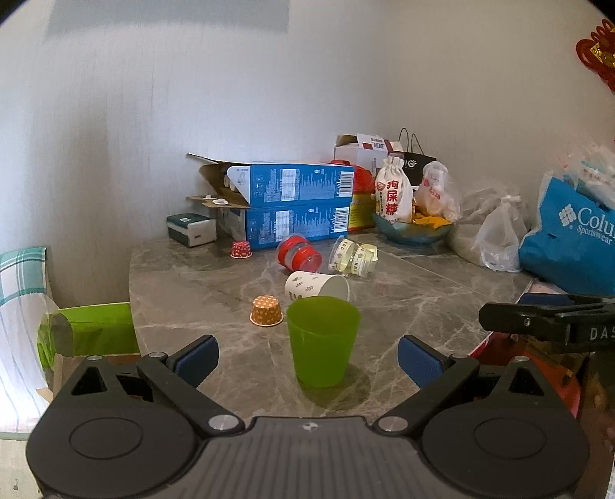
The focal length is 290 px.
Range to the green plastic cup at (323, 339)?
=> Approximately 25.8 centimetres.
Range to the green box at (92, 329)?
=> Approximately 38.1 centimetres.
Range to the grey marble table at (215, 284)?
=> Approximately 51.2 centimetres.
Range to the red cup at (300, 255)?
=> Approximately 52.6 centimetres.
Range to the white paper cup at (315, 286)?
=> Approximately 39.1 centimetres.
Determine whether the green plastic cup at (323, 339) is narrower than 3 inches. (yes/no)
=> Yes.
